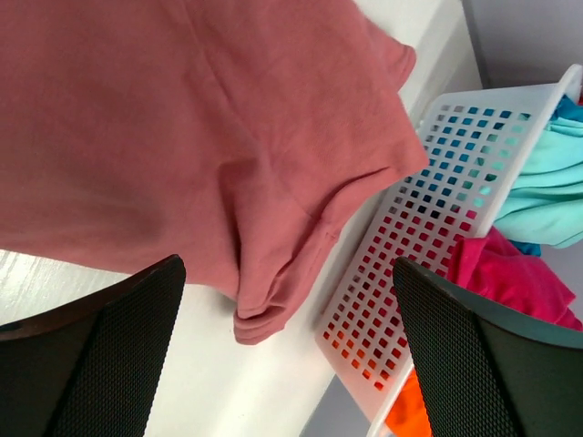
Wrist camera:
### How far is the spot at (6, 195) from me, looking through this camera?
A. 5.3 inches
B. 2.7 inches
A

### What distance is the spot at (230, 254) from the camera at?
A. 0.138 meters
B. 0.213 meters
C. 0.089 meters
B

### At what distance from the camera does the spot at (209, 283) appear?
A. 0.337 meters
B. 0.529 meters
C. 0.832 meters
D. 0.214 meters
D

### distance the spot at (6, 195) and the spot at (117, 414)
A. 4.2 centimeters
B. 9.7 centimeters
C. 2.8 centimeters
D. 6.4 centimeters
B

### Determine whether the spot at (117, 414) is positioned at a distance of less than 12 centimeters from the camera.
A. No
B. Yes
B

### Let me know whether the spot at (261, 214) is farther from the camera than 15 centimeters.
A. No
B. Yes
B

